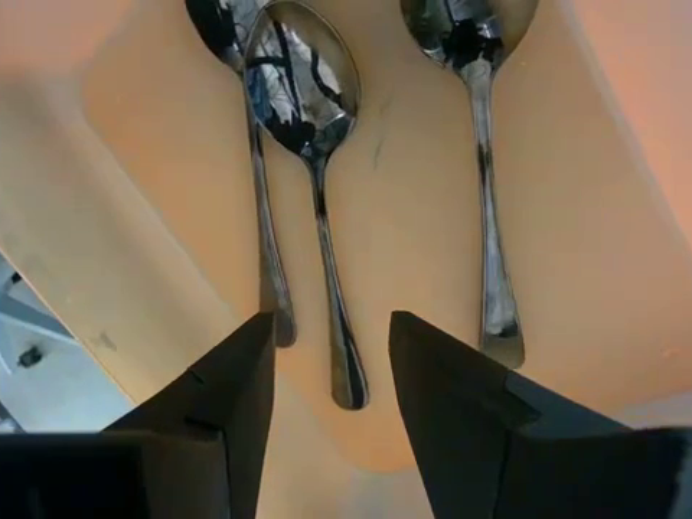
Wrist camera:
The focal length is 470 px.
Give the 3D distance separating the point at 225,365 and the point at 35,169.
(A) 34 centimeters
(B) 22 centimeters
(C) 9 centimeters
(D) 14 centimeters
D
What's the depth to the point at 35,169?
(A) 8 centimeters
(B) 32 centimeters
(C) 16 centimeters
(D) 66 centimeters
C
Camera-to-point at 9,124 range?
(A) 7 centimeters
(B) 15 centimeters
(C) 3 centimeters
B
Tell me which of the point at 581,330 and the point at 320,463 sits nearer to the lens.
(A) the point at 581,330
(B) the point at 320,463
A
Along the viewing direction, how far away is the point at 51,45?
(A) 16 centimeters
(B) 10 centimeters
A
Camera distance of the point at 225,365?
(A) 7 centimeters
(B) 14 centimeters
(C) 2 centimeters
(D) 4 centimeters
A
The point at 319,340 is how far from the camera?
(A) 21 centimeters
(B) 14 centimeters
A
